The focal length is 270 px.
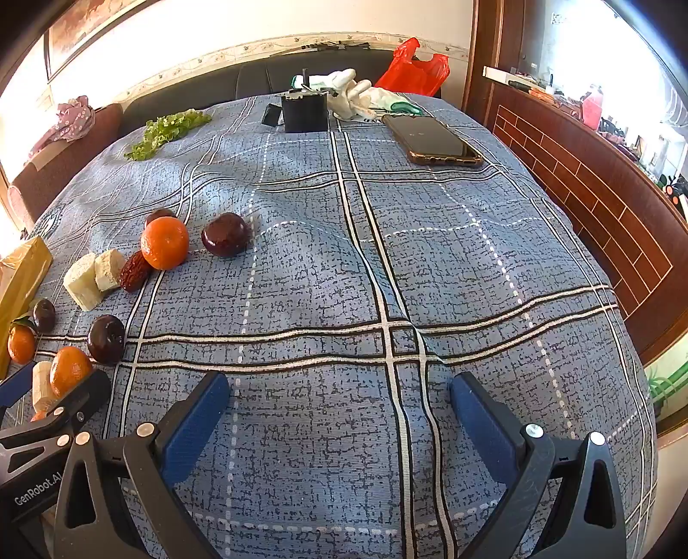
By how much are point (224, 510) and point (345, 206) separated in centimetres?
19.0

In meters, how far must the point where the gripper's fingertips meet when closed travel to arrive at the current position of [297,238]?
0.073

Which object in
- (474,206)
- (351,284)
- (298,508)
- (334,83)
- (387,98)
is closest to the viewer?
(298,508)

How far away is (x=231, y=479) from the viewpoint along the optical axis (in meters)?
0.081

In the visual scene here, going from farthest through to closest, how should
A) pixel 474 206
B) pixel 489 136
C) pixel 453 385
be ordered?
pixel 489 136 → pixel 474 206 → pixel 453 385

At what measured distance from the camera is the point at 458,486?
7.4 centimetres

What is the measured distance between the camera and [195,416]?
2.85 inches

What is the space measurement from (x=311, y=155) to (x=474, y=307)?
0.197m

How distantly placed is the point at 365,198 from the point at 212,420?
0.549 ft

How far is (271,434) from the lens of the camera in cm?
9.3

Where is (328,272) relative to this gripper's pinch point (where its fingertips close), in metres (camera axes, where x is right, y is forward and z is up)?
(-0.007, 0.001, 0.049)

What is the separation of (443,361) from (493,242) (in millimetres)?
89

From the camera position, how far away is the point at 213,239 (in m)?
0.142

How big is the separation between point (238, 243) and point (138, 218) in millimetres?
149

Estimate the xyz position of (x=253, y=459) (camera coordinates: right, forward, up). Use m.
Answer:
(-0.035, 0.087, -0.065)

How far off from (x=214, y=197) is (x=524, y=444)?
230 millimetres

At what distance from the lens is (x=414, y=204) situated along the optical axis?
0.173 m

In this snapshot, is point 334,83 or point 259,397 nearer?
point 259,397

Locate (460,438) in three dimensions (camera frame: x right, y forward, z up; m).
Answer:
(0.048, 0.087, -0.056)

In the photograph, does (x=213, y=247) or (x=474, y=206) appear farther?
(x=474, y=206)

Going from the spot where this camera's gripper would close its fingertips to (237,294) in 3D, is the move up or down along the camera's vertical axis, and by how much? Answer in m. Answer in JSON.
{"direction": "up", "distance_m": 0.038}

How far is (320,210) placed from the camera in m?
0.182

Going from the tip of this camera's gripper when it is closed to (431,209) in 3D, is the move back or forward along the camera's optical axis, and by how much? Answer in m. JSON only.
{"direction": "forward", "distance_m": 0.040}

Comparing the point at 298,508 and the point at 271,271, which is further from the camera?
the point at 271,271

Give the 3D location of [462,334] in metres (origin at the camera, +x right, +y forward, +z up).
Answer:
(0.058, 0.114, -0.018)

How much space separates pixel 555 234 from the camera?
0.140 metres

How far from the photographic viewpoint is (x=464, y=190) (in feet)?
0.609
